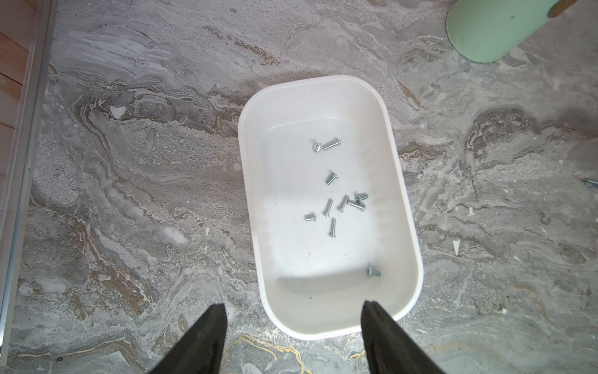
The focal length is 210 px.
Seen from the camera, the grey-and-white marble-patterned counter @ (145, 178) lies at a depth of 271mm.
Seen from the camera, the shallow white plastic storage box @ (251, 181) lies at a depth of 212mm.
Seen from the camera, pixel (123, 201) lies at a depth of 267mm.
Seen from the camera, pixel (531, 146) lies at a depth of 291mm.
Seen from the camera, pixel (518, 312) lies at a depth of 263mm.
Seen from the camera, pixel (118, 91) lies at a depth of 285mm.
